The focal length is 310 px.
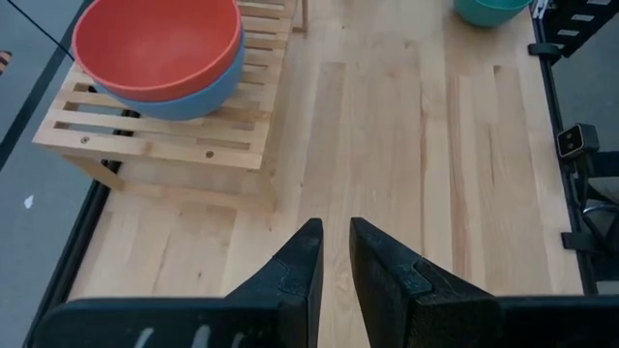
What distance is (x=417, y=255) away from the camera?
0.07 metres

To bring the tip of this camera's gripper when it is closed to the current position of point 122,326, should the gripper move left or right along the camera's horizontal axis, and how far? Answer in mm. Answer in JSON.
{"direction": "left", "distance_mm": 32}

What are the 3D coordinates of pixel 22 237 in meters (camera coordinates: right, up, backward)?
(-1.220, -0.254, -1.306)

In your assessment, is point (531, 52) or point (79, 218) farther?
point (531, 52)

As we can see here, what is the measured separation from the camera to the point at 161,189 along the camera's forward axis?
19.29 inches

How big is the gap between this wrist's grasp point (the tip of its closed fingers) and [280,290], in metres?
0.05

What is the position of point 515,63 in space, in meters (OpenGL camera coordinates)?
(0.395, 0.221, -0.601)

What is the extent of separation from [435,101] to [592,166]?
25.9 cm

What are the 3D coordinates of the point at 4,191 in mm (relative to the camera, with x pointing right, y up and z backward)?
(-1373, -66, -1383)

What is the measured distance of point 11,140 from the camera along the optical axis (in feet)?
4.86

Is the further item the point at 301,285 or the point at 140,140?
the point at 140,140

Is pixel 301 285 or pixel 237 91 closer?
pixel 301 285

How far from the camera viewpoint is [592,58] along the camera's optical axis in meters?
1.63

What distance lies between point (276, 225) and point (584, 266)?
18.03 inches

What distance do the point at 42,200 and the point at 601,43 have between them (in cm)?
289.0

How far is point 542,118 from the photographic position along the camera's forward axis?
0.55 m

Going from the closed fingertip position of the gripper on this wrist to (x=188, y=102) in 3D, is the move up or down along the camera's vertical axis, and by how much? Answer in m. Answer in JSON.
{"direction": "up", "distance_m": 0.086}

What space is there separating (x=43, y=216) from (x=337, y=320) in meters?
1.51

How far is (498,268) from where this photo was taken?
454 mm

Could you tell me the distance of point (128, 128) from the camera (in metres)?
0.34

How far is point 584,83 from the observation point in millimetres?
1557

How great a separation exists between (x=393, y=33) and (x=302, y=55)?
191mm

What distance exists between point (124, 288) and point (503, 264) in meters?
0.55

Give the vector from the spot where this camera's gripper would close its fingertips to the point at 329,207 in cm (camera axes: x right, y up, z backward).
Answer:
(1.6, -2.8, -37.6)

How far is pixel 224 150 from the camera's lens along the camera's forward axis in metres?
0.33

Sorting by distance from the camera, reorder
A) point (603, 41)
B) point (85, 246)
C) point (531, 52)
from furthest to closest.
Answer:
point (603, 41) > point (531, 52) > point (85, 246)

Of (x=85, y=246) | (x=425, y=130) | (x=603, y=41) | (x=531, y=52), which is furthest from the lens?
(x=603, y=41)
